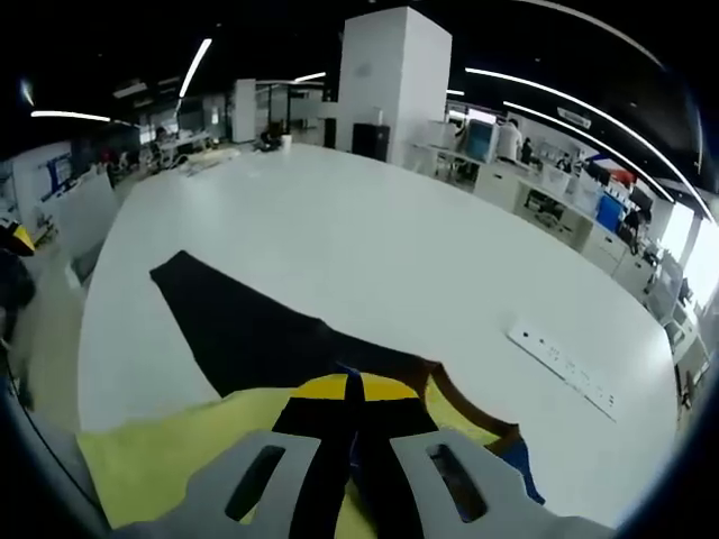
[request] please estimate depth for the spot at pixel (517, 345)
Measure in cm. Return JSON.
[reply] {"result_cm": 26.8}
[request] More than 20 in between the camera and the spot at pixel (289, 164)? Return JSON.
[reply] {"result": true}
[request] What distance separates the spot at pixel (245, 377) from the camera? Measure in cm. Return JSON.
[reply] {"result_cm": 21.2}
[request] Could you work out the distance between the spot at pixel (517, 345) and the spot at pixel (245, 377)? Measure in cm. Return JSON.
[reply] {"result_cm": 34.9}
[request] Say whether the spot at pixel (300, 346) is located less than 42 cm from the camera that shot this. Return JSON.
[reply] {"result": true}
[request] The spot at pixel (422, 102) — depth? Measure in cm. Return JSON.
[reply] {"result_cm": 224.4}
